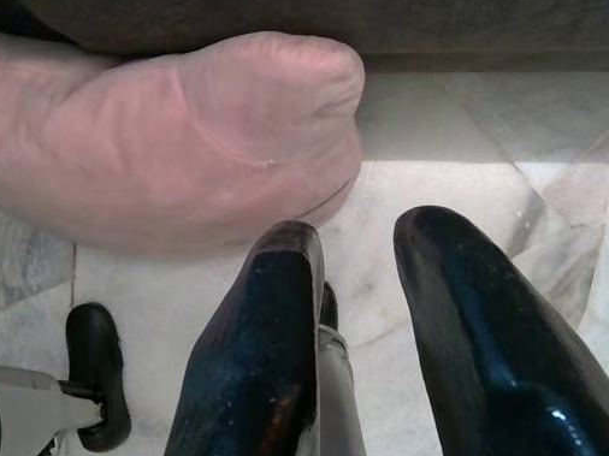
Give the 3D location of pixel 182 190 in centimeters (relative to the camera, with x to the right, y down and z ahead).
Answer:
(-9.7, -3.0, 38.0)

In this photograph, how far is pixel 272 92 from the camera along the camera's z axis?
33.3 cm

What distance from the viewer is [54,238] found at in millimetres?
663

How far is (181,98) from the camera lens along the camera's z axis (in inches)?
13.97

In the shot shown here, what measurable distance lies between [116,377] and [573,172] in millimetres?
654

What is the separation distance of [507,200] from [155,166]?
47.9 cm

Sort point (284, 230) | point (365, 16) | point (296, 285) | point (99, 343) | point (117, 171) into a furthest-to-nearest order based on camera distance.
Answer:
point (99, 343) > point (117, 171) > point (365, 16) > point (284, 230) > point (296, 285)

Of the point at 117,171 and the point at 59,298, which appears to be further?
the point at 59,298

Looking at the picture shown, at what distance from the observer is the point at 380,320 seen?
0.664 metres

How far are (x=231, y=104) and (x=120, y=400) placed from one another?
0.473 meters

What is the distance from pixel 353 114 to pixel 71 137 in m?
0.218

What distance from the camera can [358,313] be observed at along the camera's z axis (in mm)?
664

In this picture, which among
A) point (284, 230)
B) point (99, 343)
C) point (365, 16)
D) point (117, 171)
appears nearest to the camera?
point (284, 230)

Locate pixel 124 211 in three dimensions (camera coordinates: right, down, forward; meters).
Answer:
(-0.148, -0.014, 0.393)

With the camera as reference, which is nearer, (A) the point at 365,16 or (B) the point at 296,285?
(B) the point at 296,285

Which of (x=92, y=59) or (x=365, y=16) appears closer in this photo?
(x=365, y=16)

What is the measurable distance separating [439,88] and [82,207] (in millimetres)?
484

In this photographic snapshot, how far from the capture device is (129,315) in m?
0.663

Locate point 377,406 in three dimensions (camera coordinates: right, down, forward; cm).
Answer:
(9.4, 23.4, 66.5)

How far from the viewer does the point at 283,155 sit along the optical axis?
0.364 metres

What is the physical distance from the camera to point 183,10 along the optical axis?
0.981 feet

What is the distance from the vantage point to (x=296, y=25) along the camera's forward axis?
311mm
